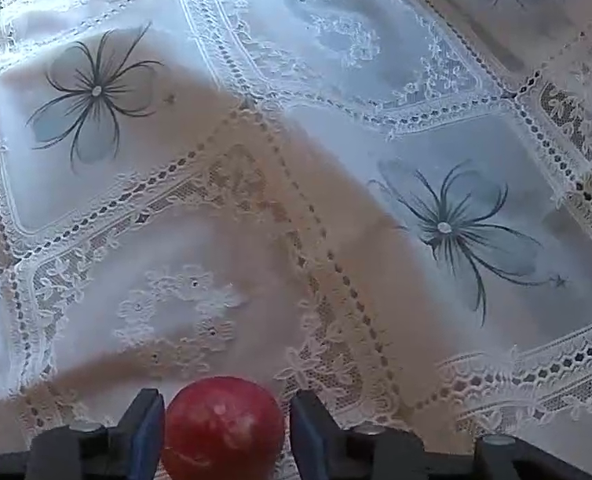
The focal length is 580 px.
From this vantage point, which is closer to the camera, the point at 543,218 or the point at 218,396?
the point at 218,396

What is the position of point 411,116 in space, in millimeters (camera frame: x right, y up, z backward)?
(52, 55, -254)

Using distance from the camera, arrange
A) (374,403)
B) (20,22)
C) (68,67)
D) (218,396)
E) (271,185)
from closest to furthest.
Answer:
(218,396) → (374,403) → (271,185) → (68,67) → (20,22)

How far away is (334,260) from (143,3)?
0.174 metres

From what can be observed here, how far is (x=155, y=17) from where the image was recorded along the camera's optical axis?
10.29 inches

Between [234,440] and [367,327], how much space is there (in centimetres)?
6.7

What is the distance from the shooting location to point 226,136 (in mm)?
223

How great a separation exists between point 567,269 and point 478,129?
0.076 m

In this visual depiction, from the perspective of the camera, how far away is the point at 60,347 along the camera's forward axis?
0.213 metres

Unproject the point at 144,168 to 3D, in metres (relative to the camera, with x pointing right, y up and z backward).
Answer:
(-0.063, 0.031, -0.239)

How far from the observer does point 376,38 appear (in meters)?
0.285

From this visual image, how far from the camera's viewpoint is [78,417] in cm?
20.2

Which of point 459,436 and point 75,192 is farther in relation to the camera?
point 75,192

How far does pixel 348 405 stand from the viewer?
0.188m

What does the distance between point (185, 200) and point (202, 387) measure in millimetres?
96

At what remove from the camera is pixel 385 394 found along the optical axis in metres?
0.185

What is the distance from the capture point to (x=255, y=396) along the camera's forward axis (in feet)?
0.497

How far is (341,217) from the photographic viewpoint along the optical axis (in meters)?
0.197

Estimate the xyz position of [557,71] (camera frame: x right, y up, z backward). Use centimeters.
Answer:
(12.2, 7.7, -24.3)

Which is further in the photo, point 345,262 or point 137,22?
point 137,22

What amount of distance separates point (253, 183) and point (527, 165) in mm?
115

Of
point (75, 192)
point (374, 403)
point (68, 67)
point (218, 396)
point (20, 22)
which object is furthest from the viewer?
point (20, 22)

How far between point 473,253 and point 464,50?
0.121 metres
